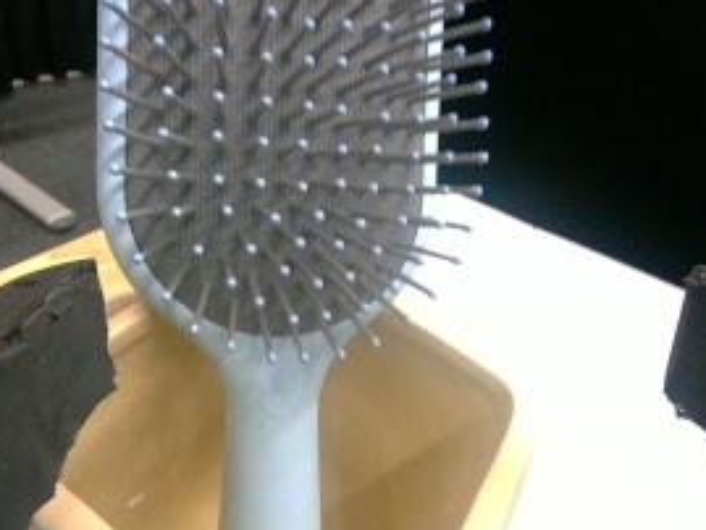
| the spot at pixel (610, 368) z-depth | 31.0 centimetres. |
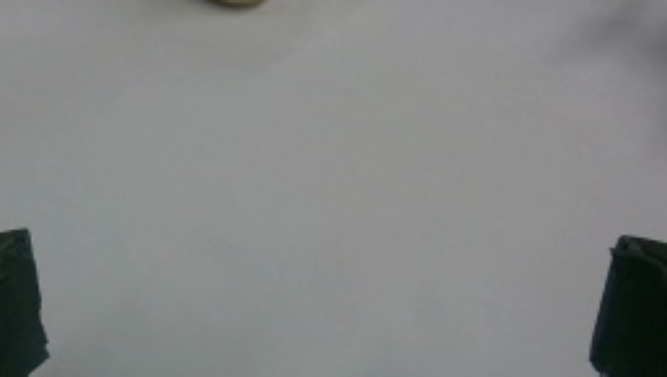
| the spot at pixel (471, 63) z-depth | 34.1 centimetres. |
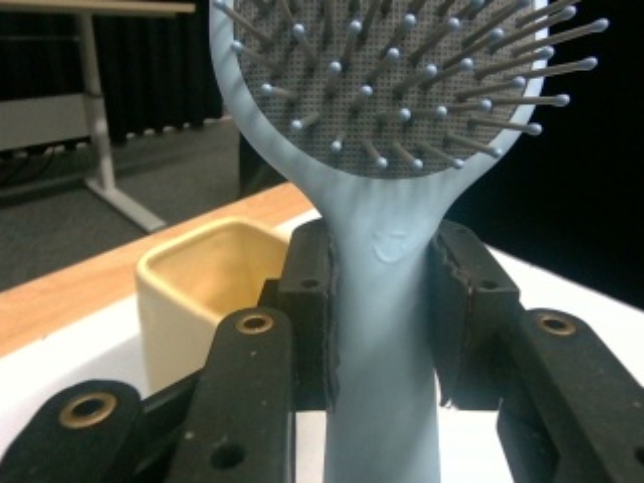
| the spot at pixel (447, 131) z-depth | 8.1 centimetres. |
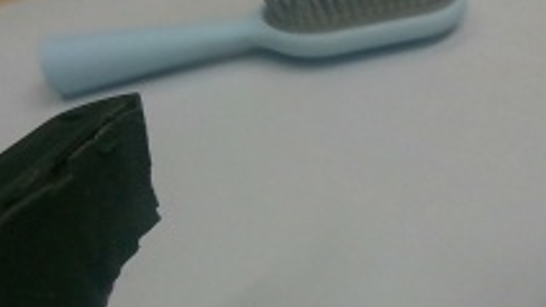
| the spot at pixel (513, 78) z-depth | 25.5 centimetres. |
